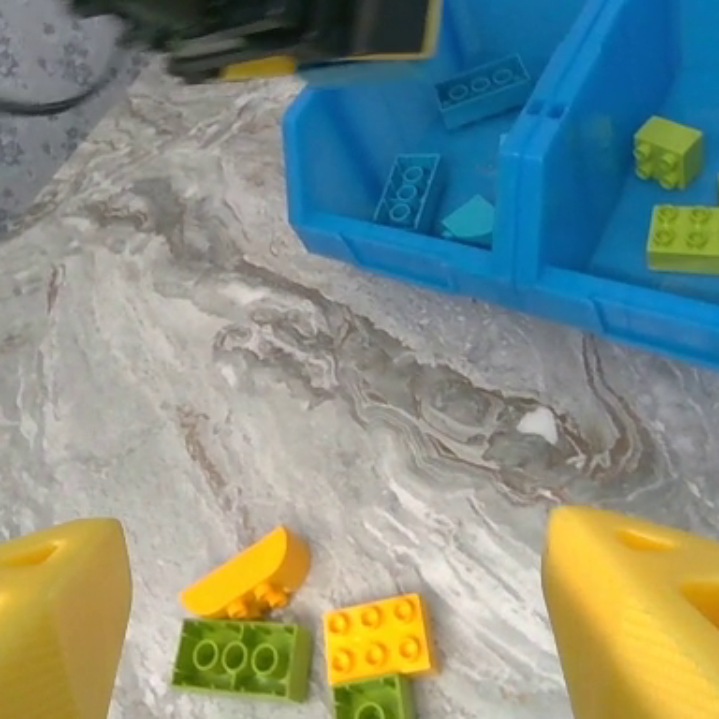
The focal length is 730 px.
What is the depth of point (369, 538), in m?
0.379
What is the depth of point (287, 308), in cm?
49.3
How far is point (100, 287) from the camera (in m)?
0.581
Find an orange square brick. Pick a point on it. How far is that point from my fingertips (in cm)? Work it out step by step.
Where the fingertips would meet: at (334, 547), depth ≈ 9.3 cm
Orange square brick: at (371, 639), depth ≈ 33.0 cm
Forward = object depth − fingertip depth = 33.0 − 9.3 = 23.7 cm
Right of the fingertips ≈ 1.9 cm
Down from the fingertips ≈ 13.2 cm
Total distance = √(forward² + right² + down²) = √(23.7² + 1.9² + 13.2²) = 27.2 cm
